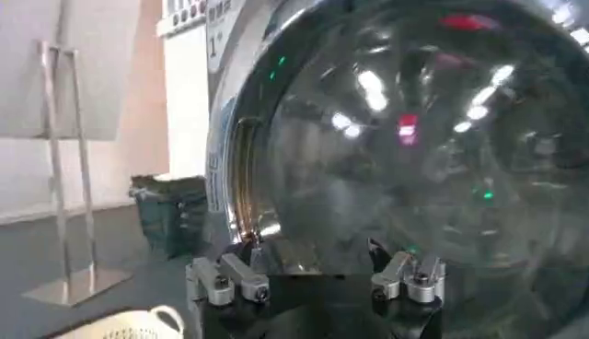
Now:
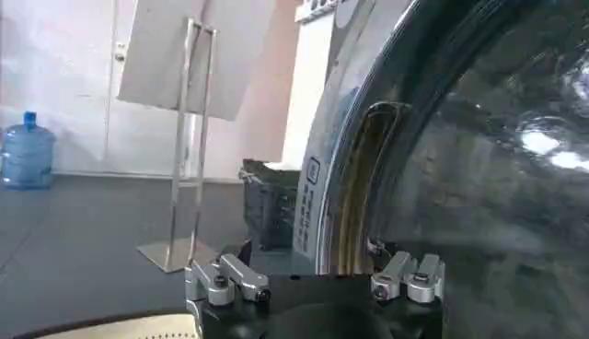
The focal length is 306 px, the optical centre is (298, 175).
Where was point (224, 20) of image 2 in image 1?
[83, 42]
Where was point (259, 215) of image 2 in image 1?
[159, 226]
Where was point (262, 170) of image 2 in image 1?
[154, 184]
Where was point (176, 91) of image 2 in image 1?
[40, 118]
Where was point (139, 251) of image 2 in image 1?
[27, 297]
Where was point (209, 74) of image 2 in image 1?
[78, 97]
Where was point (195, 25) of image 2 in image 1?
[51, 48]
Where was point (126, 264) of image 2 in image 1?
[16, 314]
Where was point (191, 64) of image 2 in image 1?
[55, 90]
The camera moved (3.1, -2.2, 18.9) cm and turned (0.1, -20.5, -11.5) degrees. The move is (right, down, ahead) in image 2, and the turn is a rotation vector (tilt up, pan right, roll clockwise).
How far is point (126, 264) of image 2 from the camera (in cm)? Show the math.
Same point in image 1: (16, 314)
Lens distortion: small
Without the rotation = (16, 314) rotated by (-0.1, 20.5, 11.5) degrees = (157, 248)
Shift in x = 157 − 126 = 31 px
Pixels from centre = 157 − 298 = -141 px
Depth = (focal length × move right − pixels from centre × move ahead) ÷ shift = (306 × 3.1 − (-141) × 18.9) ÷ 31 = (948.6 − (-2664.9)) ÷ 31 = 3613.5 ÷ 31 = 116.6 cm
